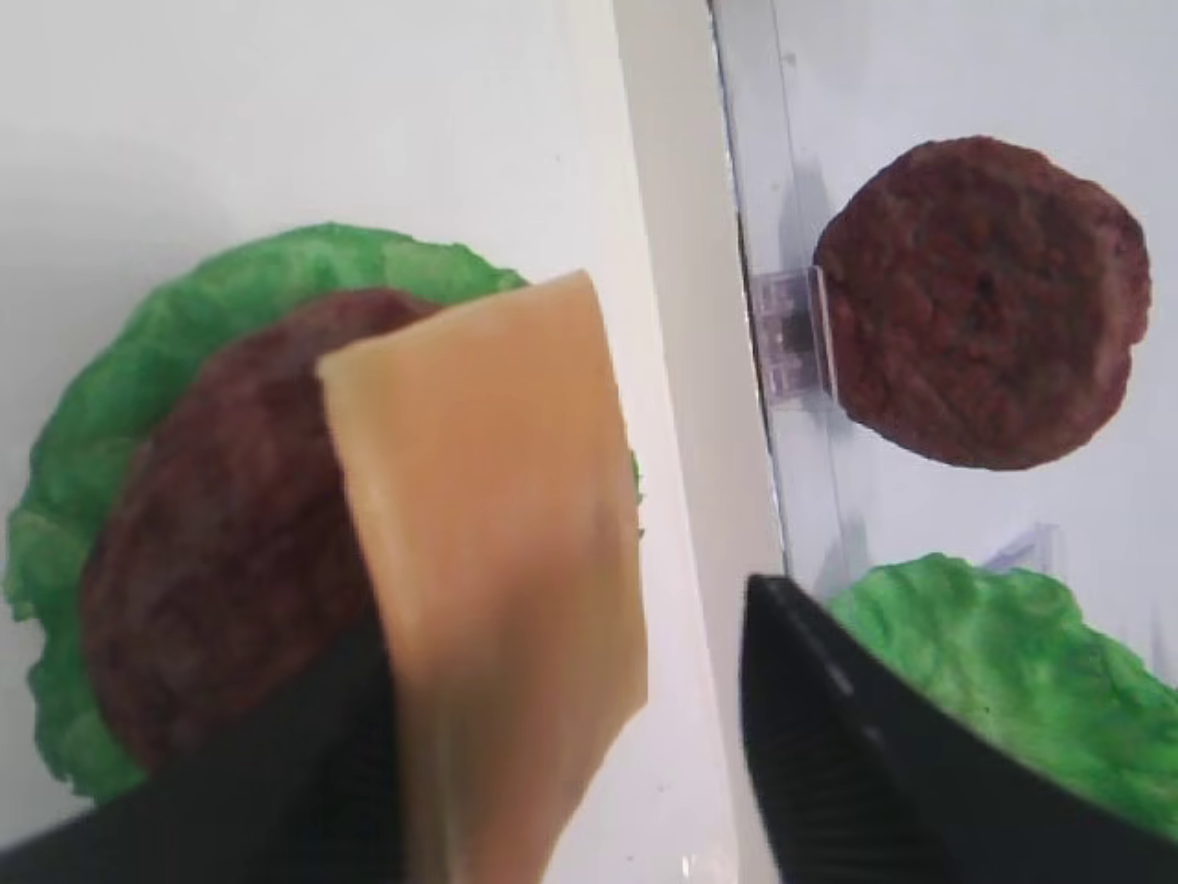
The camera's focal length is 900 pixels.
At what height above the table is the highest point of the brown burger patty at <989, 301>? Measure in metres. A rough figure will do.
roughly 0.09 meters
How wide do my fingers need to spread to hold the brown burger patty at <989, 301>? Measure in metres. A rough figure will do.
roughly 0.08 meters
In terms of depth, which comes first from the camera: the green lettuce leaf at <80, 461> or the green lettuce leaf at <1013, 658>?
the green lettuce leaf at <80, 461>
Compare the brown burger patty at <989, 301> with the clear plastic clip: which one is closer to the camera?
the brown burger patty
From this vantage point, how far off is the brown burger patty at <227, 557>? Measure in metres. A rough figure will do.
roughly 0.13 meters
